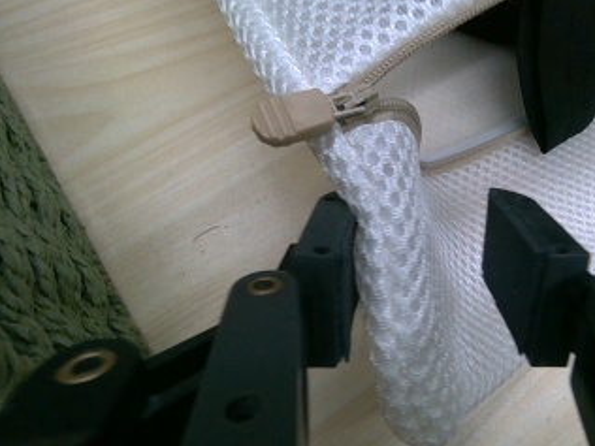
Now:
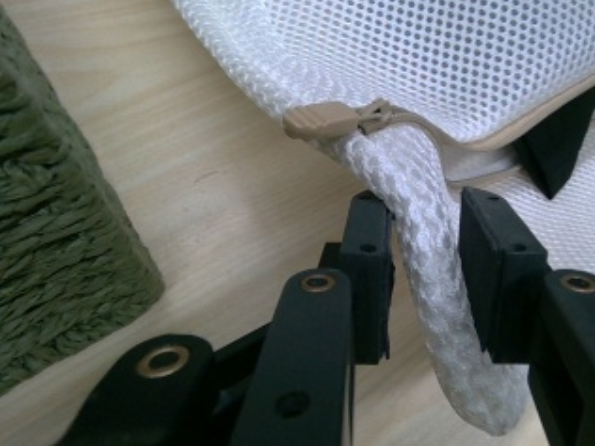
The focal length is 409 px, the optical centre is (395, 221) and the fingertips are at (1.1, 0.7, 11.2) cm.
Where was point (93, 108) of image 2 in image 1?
[84, 157]
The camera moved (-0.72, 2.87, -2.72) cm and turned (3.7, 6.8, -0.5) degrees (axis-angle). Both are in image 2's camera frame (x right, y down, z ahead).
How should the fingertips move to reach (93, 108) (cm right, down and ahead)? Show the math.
In image 1: (84, 157)
Lens distortion: small
Without the rotation = (84, 157) rotated by (-3.7, -6.8, 0.5) degrees = (3, 175)
Parallax in x = 3 − 93 = -90 px
Pixels from centre = 3 − 395 = -392 px
Depth = (focal length × move right − pixels from centre × move ahead) ÷ parallax = (409 × (-0.72) − (-392) × (-2.72)) ÷ (-90) = (-294.48 − 1066.24) ÷ (-90) = -1360.72 ÷ (-90) = 15.1 cm
Right of the camera ≈ -11.3 cm
Down from the camera ≈ -4.2 cm
From the fingertips = (right, down, depth) − fingertips = (-11.3, -4.2, 15.1) − (1.1, 0.7, 11.2) = (-12.4, -4.9, 3.9) cm
Between the fingers? no
